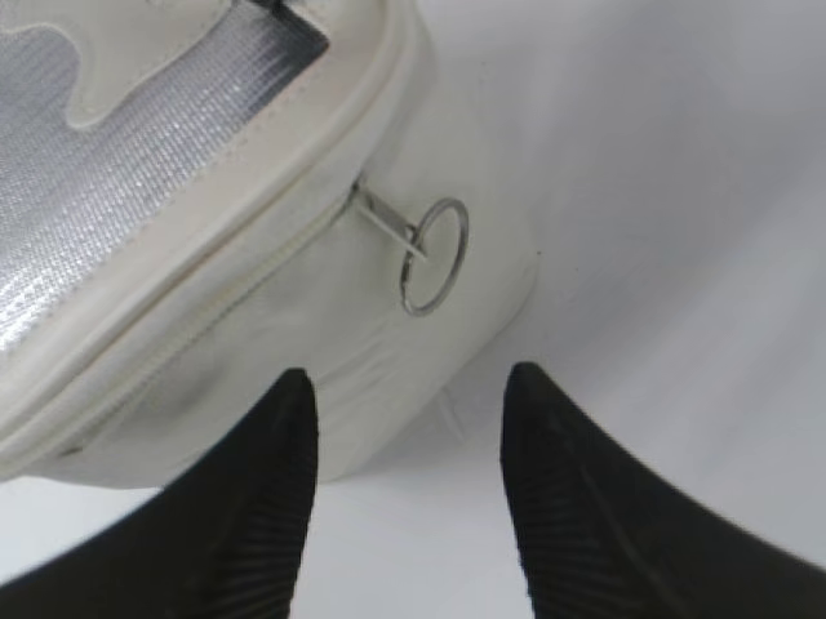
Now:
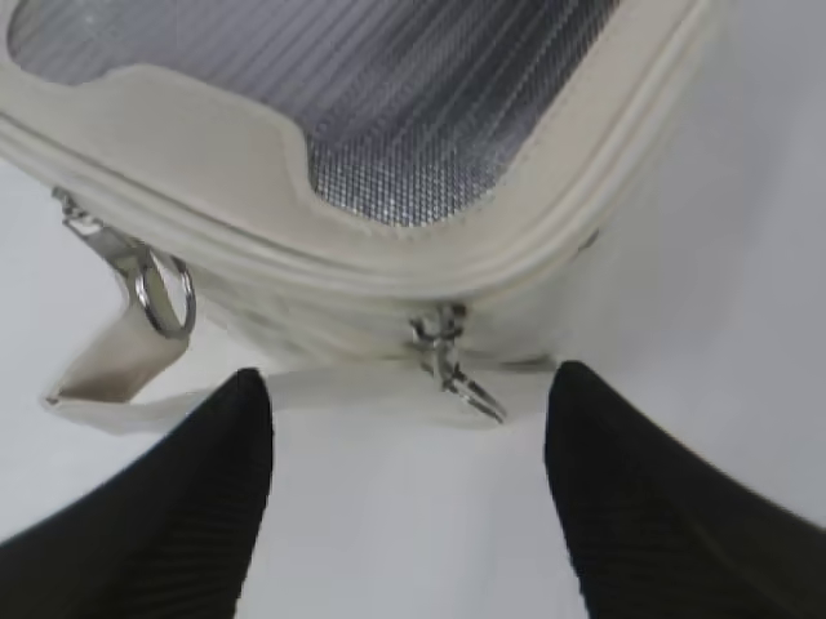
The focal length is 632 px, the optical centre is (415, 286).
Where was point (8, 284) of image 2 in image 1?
out of view
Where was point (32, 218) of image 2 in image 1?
out of view
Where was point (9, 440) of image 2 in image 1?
out of view
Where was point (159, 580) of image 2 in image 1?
on the gripper
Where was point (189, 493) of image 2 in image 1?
on the gripper
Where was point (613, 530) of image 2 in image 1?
on the gripper
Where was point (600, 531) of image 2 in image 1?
on the gripper
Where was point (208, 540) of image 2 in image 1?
on the gripper
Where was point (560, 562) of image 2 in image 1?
out of view
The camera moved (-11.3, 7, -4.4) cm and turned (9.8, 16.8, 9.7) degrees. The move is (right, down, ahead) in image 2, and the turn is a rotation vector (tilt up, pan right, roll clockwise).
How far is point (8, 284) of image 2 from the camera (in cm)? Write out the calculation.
Same point in image 1: out of view, so can't triangulate
Depth by eye ≈ 26.7 cm
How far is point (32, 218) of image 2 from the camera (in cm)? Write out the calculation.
Same point in image 1: out of view, so can't triangulate
Depth by eye ≈ 28.0 cm
